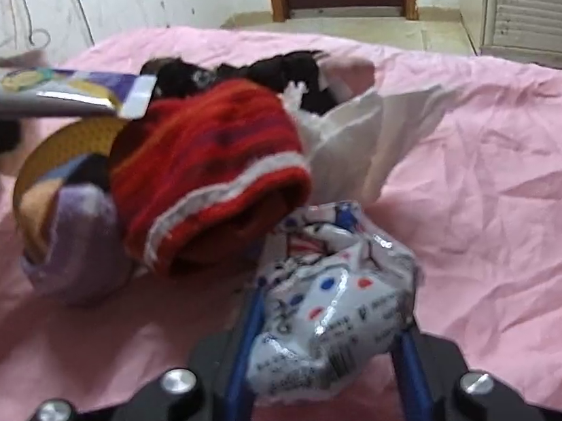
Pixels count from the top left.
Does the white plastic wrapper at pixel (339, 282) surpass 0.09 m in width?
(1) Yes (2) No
2

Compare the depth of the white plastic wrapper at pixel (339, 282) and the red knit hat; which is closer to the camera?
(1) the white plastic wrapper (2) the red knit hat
1

